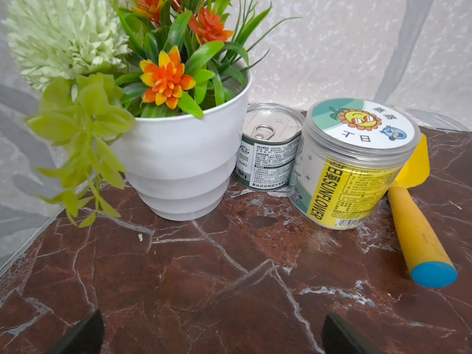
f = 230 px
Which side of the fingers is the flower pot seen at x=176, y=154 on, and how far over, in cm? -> Roughly 2.4 cm to the left for the flower pot seen at x=176, y=154.
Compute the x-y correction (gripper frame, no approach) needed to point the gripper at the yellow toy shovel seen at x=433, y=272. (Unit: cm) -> The sideways and vertical offset from the gripper's axis to the yellow toy shovel seen at x=433, y=272 is 15.7 cm to the right and 3.0 cm down.
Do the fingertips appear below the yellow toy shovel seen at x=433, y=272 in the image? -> Yes.
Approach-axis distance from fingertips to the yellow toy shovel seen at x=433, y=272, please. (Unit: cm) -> Something like 5.9 cm.
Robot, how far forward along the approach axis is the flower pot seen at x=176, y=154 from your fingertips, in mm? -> It's 87 mm.
